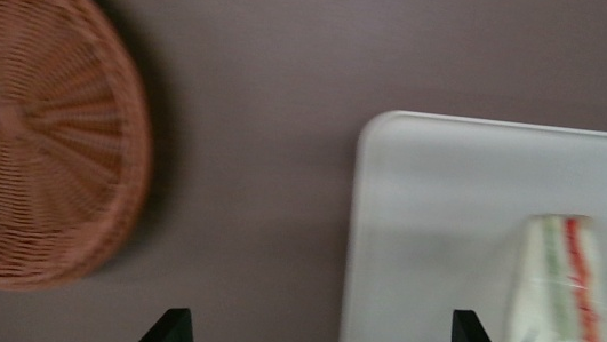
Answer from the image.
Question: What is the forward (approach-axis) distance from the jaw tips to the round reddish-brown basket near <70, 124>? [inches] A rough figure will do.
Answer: 9in

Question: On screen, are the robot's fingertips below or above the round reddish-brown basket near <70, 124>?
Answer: below

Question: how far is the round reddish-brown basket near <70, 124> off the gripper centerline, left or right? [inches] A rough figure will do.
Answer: left: 9in

